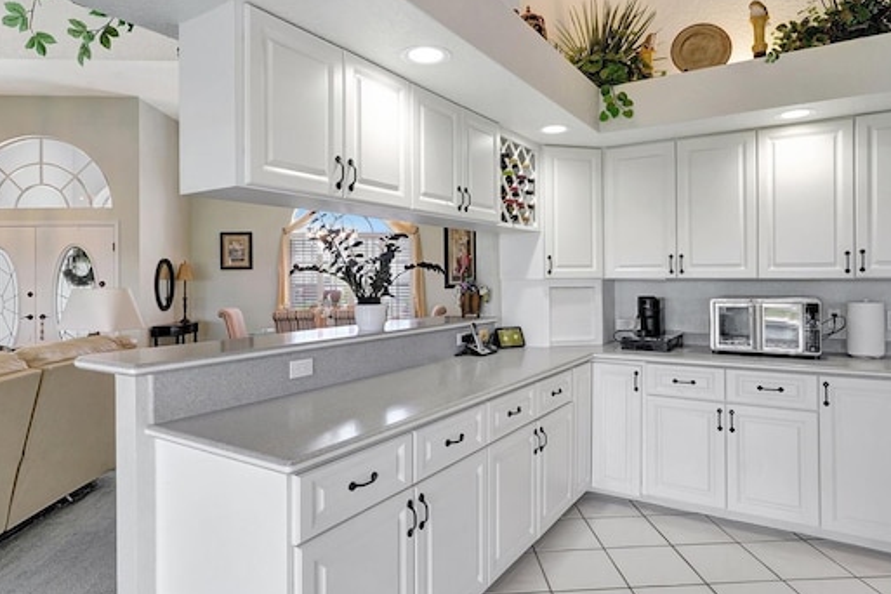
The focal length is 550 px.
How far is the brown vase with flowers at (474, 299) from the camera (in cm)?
377.0
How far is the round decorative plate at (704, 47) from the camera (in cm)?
327.9
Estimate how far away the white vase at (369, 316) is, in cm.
274.8
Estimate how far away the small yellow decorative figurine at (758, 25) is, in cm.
309.6
